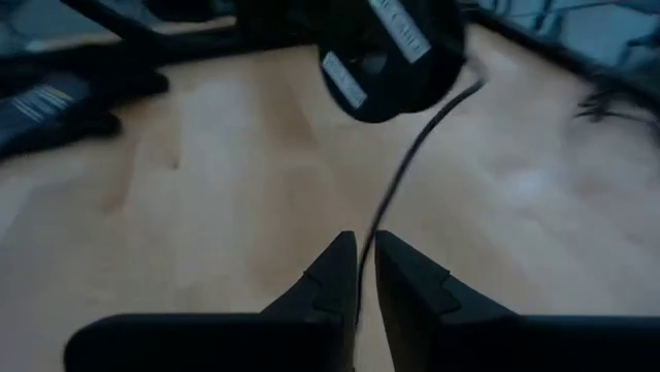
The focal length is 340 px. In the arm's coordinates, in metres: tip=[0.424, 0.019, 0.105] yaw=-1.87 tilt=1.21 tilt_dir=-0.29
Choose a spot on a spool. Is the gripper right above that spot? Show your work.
Spool: pixel (387, 47)
Going straight down, the gripper lands at: (360, 371)
Gap right in the image ~ 0.014 m
Gap up in the image ~ 0.079 m
Image right, in the arm's axes = (cos(yaw), sin(yaw)) = (cos(-1.87), sin(-1.87)) = (-0.295, -0.956)
Image up, in the arm's axes = (-sin(yaw), cos(yaw)) = (0.956, -0.295)
Move = gap right * image right + gap up * image up = 0.014 * (-0.295, -0.956) + 0.079 * (0.956, -0.295) = (0.071, -0.037) m
Target = tip + move = (0.424, 0.019) + (0.071, -0.037) = (0.495, -0.018) m
Distance to move = sqrt(0.071**2 + (-0.037)**2) = 0.080 m
Lined up (within 0.02 m)? 0.080 >= 0.02, so no
